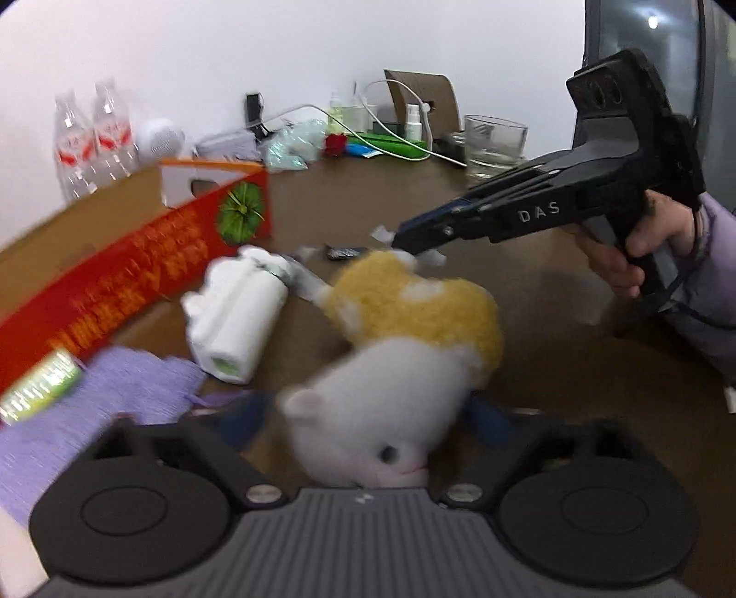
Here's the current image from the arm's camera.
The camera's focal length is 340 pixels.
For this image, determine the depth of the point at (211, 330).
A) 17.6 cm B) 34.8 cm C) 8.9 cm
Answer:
A
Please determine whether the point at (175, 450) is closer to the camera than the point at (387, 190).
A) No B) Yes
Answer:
B
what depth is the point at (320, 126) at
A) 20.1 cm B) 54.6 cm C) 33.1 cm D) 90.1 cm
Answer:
B
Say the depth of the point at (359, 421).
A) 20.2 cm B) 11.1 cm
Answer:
B
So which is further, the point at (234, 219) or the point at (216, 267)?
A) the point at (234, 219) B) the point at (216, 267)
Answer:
A
